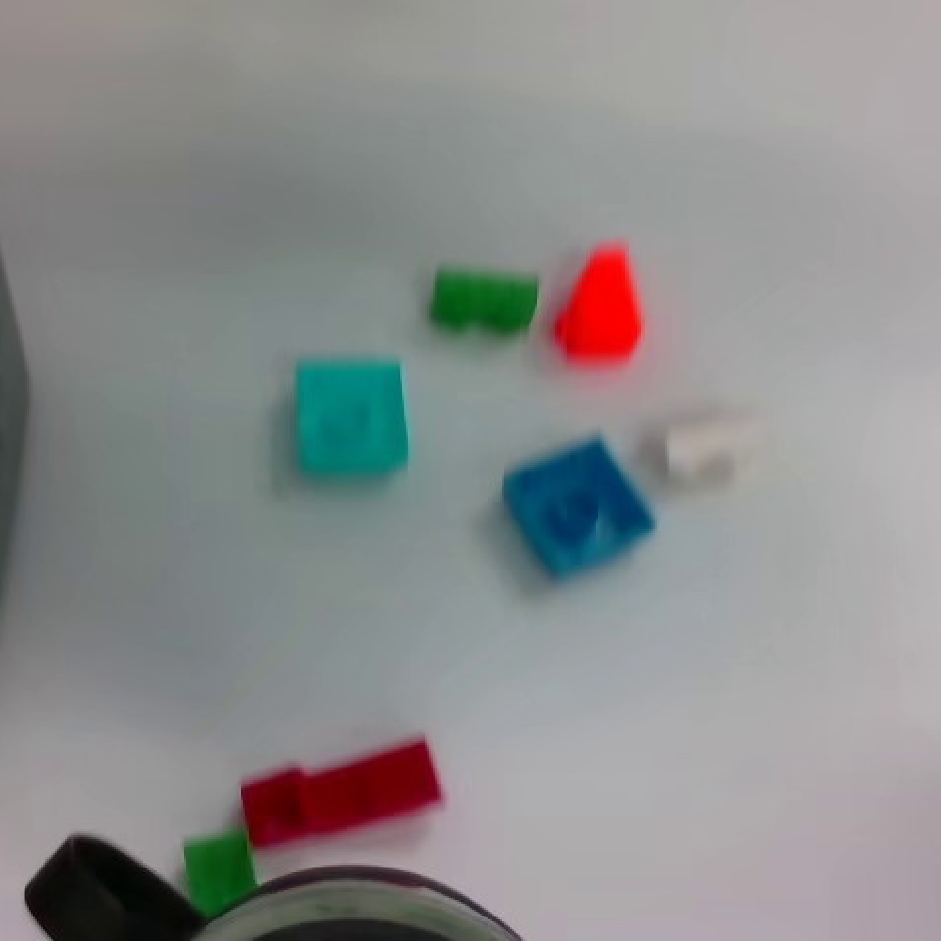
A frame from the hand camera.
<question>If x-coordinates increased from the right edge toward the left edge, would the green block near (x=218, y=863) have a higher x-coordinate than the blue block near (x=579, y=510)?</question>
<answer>yes</answer>
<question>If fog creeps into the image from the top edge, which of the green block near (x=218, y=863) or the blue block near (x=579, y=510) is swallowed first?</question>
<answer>the blue block</answer>
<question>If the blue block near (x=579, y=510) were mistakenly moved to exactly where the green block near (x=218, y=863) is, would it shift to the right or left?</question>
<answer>left</answer>
